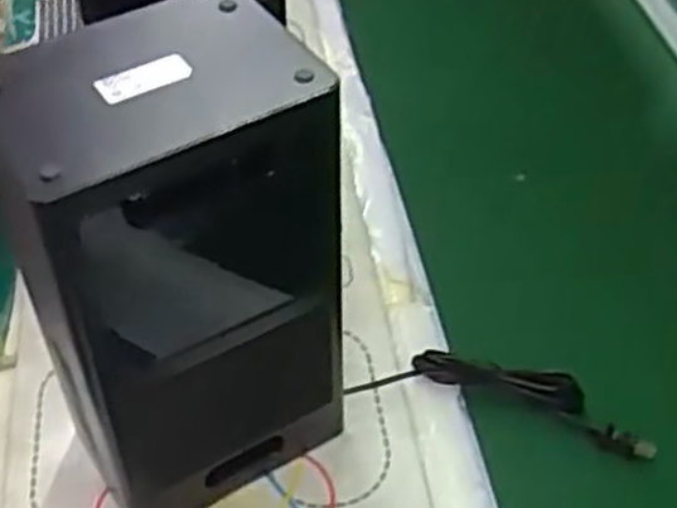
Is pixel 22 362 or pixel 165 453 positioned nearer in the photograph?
pixel 165 453

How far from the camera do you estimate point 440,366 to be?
0.85 metres

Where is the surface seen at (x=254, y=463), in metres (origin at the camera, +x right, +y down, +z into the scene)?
(-0.066, 0.164, 0.768)

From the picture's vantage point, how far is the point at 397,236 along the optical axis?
3.279 ft

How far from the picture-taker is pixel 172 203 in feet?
1.84

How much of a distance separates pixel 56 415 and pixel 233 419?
0.21 meters

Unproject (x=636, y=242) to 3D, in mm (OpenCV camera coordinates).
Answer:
(542, -20, 1803)

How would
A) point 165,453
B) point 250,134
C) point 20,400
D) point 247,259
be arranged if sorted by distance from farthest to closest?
point 20,400 → point 165,453 → point 247,259 → point 250,134

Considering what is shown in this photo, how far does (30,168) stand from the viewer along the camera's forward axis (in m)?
0.52

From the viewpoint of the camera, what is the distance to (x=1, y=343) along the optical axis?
94.2 centimetres

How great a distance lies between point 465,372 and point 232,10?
38.5cm

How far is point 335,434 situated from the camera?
821 mm

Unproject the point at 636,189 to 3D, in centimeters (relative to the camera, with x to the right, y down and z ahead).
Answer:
(51.5, -11.1, 171.4)

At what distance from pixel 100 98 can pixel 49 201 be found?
0.09 meters

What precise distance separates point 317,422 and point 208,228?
255 millimetres

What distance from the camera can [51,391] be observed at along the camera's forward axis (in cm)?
84.7

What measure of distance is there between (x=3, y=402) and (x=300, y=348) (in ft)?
1.07

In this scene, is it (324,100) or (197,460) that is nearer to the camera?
(324,100)

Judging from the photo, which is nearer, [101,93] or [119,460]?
[101,93]

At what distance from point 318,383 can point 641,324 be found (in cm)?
122.4

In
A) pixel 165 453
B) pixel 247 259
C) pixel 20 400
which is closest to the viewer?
pixel 247 259

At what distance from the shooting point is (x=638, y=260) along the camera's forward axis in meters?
1.81

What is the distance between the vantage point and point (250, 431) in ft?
2.41
